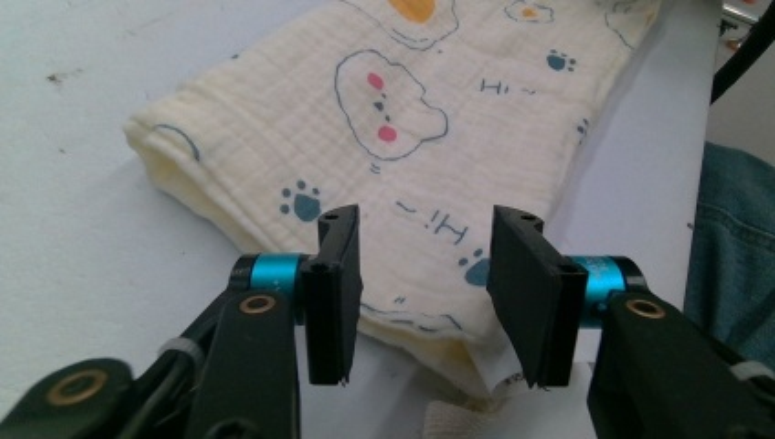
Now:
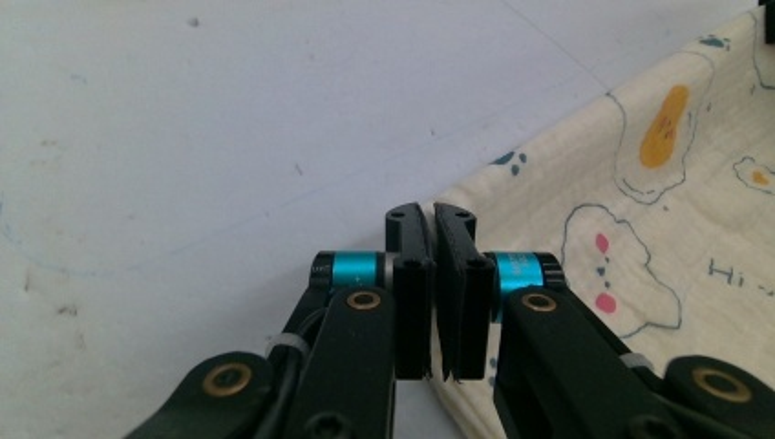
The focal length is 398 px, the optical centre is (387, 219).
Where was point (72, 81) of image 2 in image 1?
out of view
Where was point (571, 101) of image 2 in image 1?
out of view
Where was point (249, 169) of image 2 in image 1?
out of view
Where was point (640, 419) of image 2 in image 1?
on the gripper
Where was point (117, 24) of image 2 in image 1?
out of view
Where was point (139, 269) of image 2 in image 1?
out of view
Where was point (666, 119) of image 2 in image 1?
out of view
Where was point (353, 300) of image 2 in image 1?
on the gripper
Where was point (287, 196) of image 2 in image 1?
out of view
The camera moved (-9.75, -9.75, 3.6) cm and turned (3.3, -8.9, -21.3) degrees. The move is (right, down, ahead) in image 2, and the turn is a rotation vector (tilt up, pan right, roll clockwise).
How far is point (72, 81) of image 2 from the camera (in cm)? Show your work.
In image 1: out of view, so can't triangulate
Depth by eye ~ 15.7 cm
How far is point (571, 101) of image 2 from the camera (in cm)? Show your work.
In image 1: out of view, so can't triangulate
Depth by eye ~ 22.3 cm
